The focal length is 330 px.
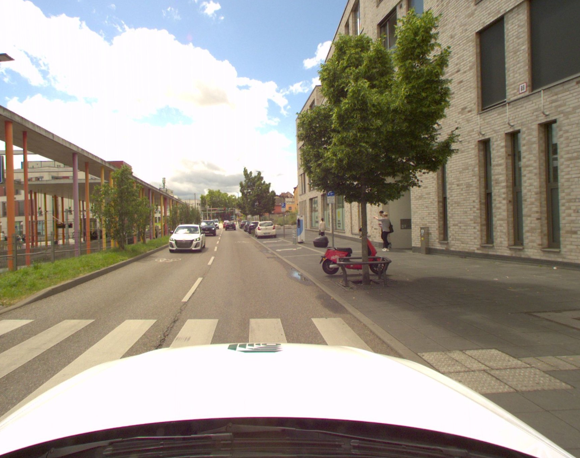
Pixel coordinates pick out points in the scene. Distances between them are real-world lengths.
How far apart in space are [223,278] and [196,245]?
27.6 feet

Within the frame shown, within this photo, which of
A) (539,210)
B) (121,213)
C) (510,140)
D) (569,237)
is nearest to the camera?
(569,237)

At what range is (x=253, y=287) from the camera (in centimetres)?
782

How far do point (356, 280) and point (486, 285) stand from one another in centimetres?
265

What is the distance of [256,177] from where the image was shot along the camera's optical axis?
34.4m

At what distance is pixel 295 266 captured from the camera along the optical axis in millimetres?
11402

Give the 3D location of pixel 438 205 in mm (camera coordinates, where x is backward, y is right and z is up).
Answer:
(-12751, 5310, 854)

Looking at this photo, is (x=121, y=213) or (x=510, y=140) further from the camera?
(x=121, y=213)

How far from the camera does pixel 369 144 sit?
24.2 ft

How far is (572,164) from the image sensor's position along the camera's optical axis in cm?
863

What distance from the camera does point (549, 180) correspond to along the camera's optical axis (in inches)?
370

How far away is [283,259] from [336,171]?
6.79m

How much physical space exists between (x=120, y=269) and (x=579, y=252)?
12.6 meters

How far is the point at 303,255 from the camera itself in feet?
47.3

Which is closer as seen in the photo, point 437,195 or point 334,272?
point 334,272

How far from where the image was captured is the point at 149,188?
35.2 meters

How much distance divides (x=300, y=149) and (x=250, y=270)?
13.7 ft

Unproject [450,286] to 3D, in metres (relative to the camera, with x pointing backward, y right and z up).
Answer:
(-7.36, 3.29, -1.19)

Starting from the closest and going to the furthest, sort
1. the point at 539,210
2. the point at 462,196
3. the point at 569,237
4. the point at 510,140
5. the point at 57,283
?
the point at 57,283, the point at 569,237, the point at 539,210, the point at 510,140, the point at 462,196

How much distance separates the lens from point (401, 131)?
759cm

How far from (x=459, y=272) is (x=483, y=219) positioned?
309 cm

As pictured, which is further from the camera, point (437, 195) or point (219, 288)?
point (437, 195)

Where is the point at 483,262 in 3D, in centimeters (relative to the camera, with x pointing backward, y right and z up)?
(-1056, 564, -97)
